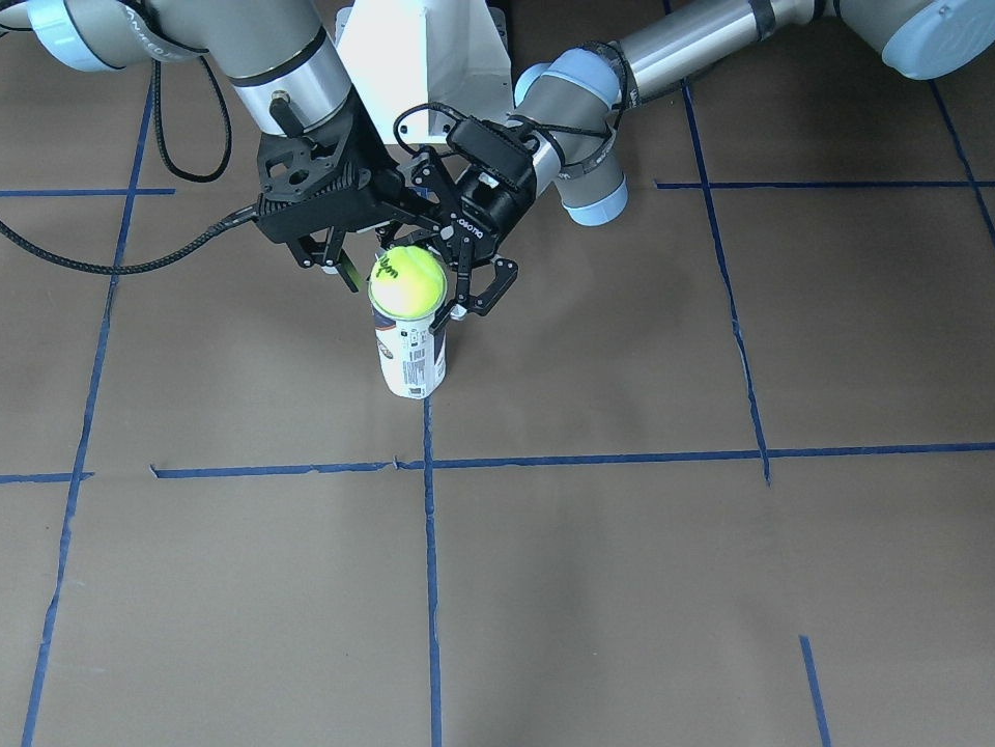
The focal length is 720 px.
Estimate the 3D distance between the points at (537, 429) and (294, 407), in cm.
29.1
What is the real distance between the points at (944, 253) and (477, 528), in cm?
76.0
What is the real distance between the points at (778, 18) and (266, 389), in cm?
74.7
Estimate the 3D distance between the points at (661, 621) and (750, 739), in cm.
13.8
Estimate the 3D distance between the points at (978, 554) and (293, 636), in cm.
77.1
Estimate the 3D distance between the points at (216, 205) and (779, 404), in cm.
78.0
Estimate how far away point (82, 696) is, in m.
0.723
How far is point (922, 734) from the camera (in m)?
0.741
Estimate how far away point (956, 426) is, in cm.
88.3
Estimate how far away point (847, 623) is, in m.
0.781
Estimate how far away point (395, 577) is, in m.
0.783
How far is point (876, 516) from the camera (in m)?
0.837
